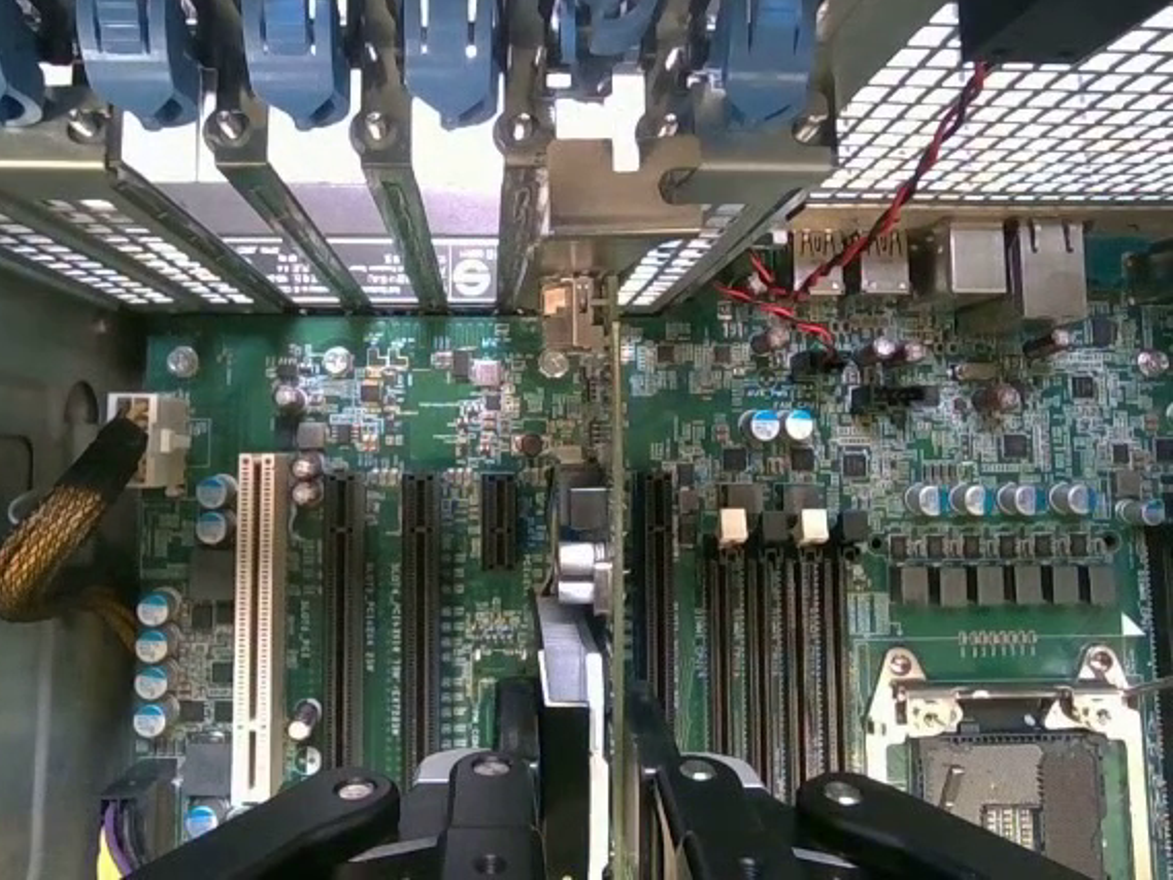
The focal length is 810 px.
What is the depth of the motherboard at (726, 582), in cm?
22.1
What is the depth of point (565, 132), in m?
0.12
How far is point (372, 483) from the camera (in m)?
0.22
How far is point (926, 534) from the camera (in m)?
0.22
